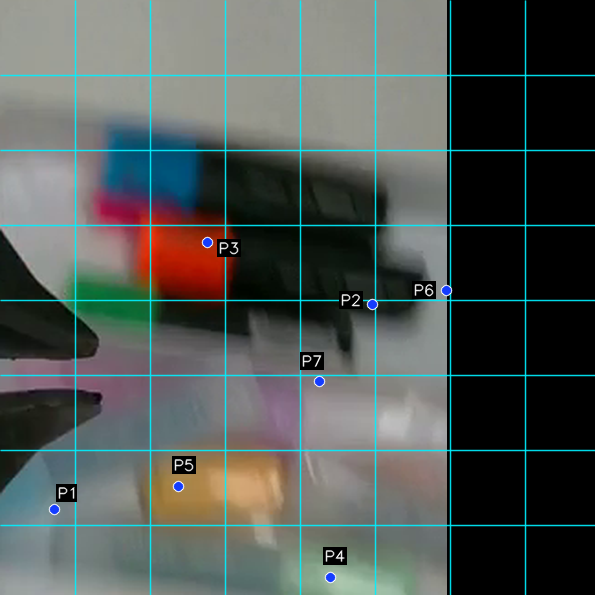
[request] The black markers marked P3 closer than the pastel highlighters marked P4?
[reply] No
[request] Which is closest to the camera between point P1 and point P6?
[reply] Point P1
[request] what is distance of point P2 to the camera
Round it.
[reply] 27cm
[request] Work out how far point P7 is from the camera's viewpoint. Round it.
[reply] 26cm
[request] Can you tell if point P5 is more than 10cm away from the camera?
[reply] Yes
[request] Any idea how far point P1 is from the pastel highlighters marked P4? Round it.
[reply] 9cm
